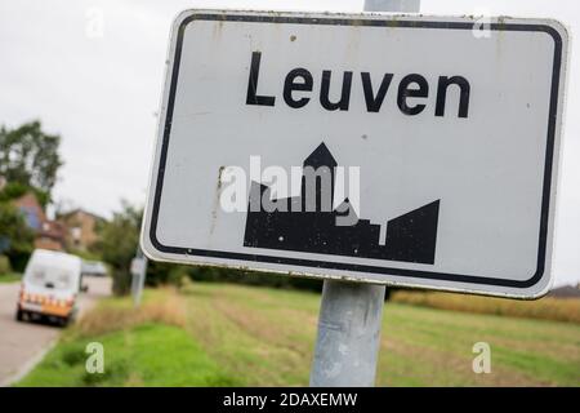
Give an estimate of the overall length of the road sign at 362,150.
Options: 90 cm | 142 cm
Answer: 90 cm
